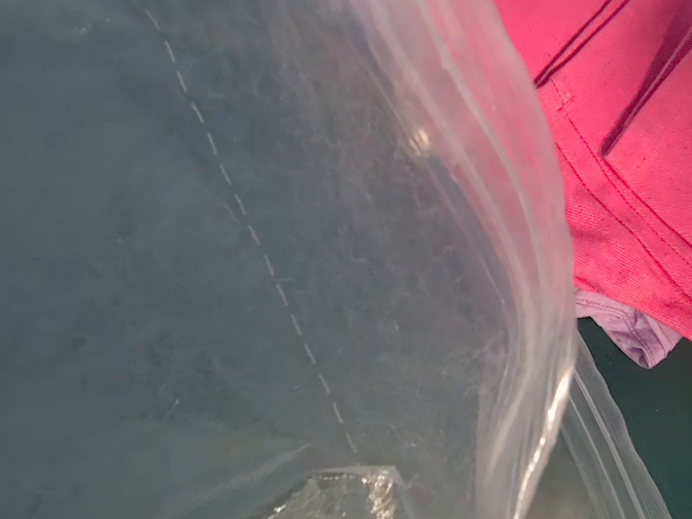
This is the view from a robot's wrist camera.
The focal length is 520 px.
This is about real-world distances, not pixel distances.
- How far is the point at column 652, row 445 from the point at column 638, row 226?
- 12.4 centimetres
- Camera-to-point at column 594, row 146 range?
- 24.4 centimetres
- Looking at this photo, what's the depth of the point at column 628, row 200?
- 24.0 centimetres
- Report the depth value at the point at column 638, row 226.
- 23.8 centimetres
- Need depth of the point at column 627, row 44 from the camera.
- 24.9 centimetres
